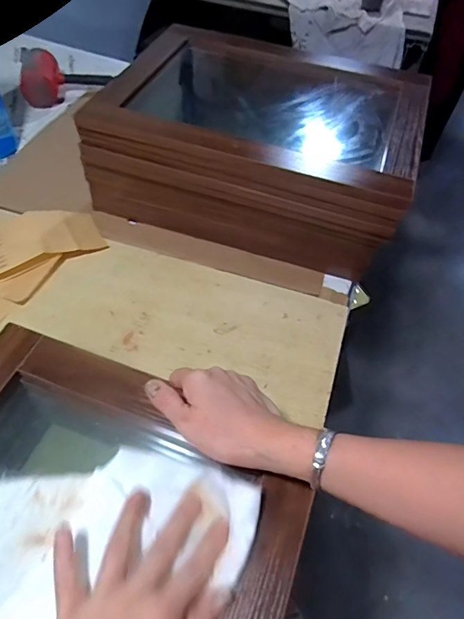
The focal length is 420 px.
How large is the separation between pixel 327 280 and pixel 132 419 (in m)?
0.406

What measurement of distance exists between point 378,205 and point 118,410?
1.280ft

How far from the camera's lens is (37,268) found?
0.642 metres

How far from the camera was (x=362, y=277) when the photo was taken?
1775 mm

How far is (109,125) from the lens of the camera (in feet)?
1.946

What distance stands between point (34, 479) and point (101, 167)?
0.474 meters

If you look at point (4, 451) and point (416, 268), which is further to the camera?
point (416, 268)

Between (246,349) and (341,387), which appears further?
(341,387)

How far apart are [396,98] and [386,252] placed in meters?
1.218

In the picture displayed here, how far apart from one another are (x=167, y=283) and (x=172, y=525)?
14.73 inches

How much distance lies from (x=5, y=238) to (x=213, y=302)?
1.145ft

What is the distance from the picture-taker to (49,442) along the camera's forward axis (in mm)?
382

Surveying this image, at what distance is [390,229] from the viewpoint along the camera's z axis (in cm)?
55.2

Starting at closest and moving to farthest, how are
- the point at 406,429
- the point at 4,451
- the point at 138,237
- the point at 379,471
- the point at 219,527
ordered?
the point at 379,471, the point at 219,527, the point at 4,451, the point at 138,237, the point at 406,429

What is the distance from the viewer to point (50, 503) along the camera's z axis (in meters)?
0.349

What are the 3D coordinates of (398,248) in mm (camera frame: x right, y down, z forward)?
(723, -263, 1836)

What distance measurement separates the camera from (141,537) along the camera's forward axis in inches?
13.00

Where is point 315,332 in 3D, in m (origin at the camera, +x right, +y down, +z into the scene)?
(0.117, 0.033, 0.593)

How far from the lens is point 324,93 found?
0.703m

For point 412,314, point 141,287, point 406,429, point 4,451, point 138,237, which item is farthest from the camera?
point 412,314

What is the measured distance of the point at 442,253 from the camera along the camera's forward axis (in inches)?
74.93

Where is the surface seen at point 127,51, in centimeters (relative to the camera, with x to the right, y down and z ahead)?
(-38.2, -94.6, 155.2)

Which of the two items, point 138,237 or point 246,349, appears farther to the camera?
point 138,237
